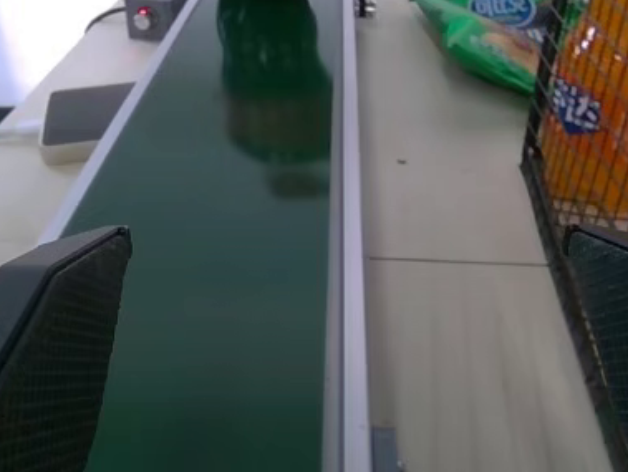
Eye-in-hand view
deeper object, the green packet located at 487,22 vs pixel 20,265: green packet located at 487,22
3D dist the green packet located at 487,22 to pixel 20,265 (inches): 17
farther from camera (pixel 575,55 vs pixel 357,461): pixel 575,55
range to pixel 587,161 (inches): 12
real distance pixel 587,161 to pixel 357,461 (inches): 9
